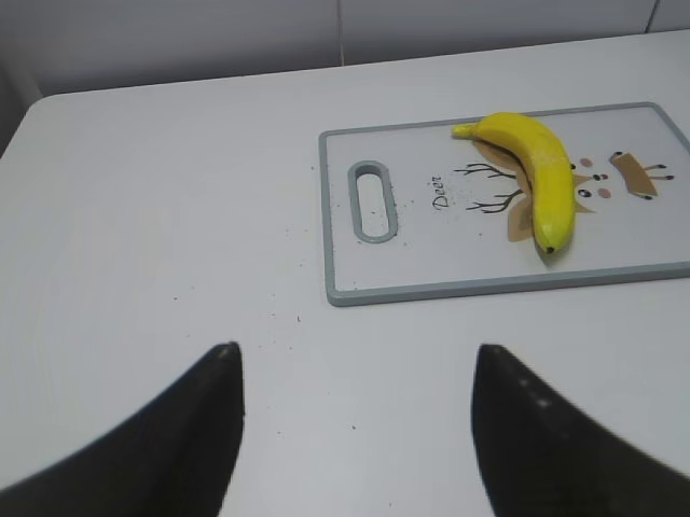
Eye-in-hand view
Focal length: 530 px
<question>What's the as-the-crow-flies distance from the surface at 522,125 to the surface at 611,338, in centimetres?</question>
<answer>About 21.8 cm.</answer>
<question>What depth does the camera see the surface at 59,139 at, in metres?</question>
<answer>0.607 m, roughly.</answer>
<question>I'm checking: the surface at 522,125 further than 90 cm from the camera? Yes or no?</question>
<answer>No.</answer>
